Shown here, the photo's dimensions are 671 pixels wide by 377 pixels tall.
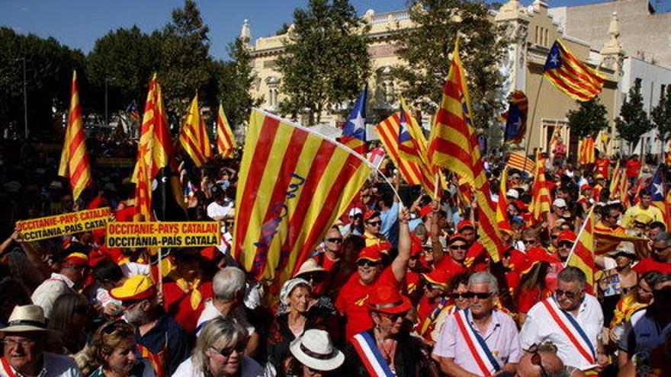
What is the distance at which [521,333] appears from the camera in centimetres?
468

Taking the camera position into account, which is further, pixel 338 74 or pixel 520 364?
pixel 338 74

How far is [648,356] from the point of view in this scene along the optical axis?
4219 mm

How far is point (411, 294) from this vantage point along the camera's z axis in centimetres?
632

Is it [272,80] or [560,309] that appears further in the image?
[272,80]

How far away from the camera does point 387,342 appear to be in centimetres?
428

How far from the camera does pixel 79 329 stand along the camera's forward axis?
175 inches

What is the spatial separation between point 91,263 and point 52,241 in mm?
500

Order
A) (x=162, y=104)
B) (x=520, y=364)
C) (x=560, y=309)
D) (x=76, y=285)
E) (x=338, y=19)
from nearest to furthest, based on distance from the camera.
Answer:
(x=520, y=364)
(x=560, y=309)
(x=76, y=285)
(x=162, y=104)
(x=338, y=19)

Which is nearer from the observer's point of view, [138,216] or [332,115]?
[138,216]

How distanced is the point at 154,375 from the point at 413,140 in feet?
24.1

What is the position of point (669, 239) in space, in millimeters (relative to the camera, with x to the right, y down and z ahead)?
(3208, 490, 6262)

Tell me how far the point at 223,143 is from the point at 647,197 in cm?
1134

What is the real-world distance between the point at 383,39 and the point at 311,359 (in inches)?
1570

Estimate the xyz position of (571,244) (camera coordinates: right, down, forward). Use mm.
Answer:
(2513, 601, 6949)

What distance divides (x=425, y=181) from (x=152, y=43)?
52.9 meters

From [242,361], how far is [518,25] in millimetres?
35482

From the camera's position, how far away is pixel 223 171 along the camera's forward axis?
1647 centimetres

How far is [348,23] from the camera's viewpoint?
35125 mm

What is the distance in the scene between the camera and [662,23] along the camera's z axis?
58.7m

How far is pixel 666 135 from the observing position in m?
51.5

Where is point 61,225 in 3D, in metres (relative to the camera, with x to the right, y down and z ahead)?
(-2.55, 0.34, 6.07)

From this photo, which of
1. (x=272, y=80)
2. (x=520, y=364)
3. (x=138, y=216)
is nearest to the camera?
(x=520, y=364)
